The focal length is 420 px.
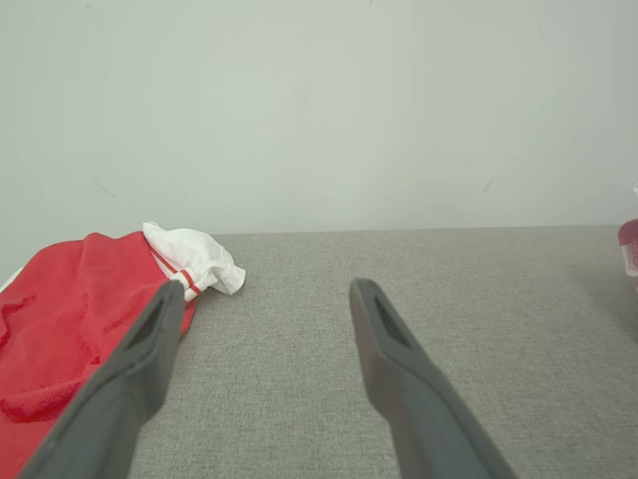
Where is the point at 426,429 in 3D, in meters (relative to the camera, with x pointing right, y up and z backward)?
(0.019, -0.034, -0.075)

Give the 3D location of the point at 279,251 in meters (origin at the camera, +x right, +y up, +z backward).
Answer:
(-0.043, -0.012, -0.430)

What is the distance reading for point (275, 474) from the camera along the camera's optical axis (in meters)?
0.205

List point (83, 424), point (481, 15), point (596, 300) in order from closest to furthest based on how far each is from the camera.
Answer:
point (83, 424)
point (596, 300)
point (481, 15)

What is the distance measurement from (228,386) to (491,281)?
0.787 feet

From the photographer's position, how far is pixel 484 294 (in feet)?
1.140

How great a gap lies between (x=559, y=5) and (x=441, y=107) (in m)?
0.177

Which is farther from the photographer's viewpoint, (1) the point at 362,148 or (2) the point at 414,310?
(1) the point at 362,148

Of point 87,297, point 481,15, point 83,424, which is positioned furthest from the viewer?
point 481,15

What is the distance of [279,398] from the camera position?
0.808ft

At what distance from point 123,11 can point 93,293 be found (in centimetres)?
43.3

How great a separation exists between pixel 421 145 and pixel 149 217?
430mm

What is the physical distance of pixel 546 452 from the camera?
22.1cm

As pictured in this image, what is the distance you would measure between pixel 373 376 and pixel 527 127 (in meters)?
0.629

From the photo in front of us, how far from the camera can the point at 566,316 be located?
32.1 cm

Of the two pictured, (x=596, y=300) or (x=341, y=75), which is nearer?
(x=596, y=300)

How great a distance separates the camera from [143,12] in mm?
541

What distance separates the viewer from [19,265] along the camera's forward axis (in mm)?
671

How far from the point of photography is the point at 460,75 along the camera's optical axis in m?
0.596

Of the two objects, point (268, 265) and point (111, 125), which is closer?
point (268, 265)

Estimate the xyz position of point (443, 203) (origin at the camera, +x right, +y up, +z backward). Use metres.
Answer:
(0.185, 0.053, -0.666)

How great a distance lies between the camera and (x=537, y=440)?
22.7cm

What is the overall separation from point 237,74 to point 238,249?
27.4 centimetres
